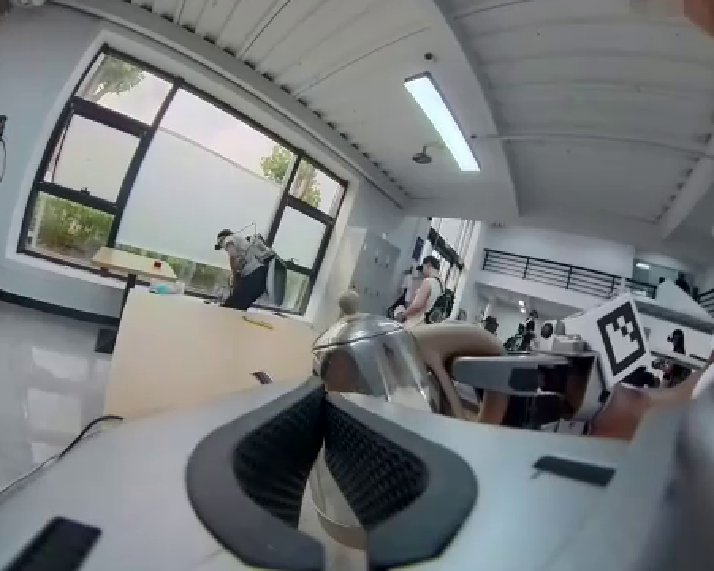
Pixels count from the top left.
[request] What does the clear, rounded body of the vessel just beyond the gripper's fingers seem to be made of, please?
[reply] Glass or clear plastic
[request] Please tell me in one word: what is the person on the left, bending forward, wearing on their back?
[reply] Backpack
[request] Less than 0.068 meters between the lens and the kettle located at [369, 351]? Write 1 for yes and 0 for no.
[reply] 0
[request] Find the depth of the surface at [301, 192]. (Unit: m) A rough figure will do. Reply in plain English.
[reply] The depth of the surface at [301, 192] is 3.0 meters.
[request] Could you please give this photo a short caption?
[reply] Gripper's view of a busy workspace
